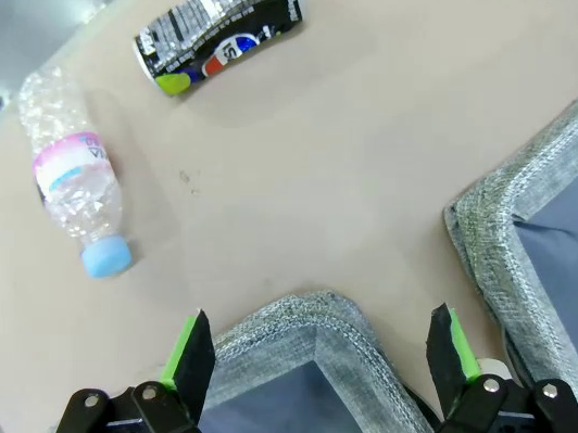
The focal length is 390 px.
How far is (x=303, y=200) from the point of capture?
0.245 meters

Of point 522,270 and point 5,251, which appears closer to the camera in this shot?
point 522,270

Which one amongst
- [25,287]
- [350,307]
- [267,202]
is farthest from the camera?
[25,287]

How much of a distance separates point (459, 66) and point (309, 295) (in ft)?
0.593

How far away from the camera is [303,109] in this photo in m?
0.251

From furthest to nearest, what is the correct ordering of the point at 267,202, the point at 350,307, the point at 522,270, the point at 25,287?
the point at 25,287 → the point at 267,202 → the point at 350,307 → the point at 522,270

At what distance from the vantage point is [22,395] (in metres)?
0.274

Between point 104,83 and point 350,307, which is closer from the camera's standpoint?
point 350,307

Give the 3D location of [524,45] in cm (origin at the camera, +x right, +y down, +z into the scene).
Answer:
(16.7, -12.3, 22.8)

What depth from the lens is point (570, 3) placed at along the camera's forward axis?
0.222 metres

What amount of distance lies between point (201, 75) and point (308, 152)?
89 mm

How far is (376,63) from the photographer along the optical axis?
245 millimetres

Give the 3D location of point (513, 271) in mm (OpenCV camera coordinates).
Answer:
(89, 22, 138)

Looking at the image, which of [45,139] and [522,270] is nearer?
[522,270]

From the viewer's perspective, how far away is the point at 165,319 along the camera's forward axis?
10.01 inches

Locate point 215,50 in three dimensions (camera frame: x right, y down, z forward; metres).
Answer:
(-0.047, -0.107, 0.235)

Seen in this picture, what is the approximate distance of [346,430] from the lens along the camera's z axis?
0.220 metres

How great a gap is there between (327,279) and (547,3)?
270 mm

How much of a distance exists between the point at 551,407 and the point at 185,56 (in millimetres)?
247

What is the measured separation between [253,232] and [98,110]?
16.4cm

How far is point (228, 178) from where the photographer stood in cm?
25.5

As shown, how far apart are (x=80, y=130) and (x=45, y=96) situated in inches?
1.89

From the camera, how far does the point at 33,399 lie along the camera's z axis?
0.889ft
